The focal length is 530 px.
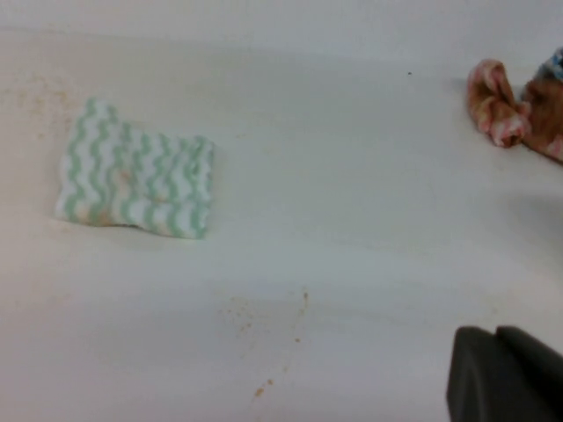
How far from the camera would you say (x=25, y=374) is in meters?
0.247

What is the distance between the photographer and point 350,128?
44.4 centimetres

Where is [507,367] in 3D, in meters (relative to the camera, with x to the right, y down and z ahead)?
(0.041, 0.026, 0.094)

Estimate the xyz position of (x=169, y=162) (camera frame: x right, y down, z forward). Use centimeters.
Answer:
(-7.2, -3.8, 36.3)

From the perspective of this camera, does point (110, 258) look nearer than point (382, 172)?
Yes

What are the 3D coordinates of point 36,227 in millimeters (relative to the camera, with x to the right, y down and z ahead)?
(-139, 6, 314)

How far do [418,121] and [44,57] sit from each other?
32.8 centimetres

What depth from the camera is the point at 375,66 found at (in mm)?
535

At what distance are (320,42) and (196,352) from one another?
14.57 inches

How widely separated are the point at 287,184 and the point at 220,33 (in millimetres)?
221

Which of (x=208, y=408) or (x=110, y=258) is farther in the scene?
(x=110, y=258)

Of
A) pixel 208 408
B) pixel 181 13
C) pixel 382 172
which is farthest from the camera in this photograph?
pixel 181 13

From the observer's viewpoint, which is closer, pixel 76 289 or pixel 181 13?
pixel 76 289

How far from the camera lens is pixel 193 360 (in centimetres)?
26.5

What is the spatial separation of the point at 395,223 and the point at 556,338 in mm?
117

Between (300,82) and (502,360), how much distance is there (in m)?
0.423

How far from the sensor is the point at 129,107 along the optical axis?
16.66 inches

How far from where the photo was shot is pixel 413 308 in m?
0.311

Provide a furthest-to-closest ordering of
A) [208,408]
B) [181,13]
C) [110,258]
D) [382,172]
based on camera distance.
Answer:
[181,13], [382,172], [110,258], [208,408]

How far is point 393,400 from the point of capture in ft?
0.873

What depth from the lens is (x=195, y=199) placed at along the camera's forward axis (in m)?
0.338

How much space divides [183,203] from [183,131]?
0.097m

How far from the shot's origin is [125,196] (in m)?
0.319
